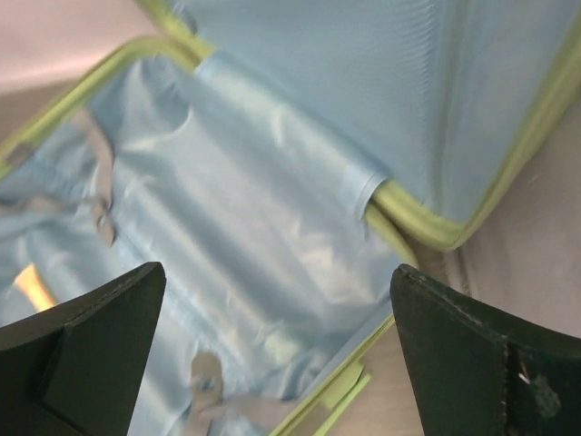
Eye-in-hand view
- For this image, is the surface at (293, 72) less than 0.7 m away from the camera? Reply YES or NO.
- YES
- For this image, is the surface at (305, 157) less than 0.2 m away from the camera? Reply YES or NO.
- NO
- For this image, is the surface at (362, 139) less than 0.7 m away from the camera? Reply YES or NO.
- YES
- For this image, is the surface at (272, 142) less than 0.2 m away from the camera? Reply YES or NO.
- NO
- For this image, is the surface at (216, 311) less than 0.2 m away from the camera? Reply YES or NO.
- NO
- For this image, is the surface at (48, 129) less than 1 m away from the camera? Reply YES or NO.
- YES
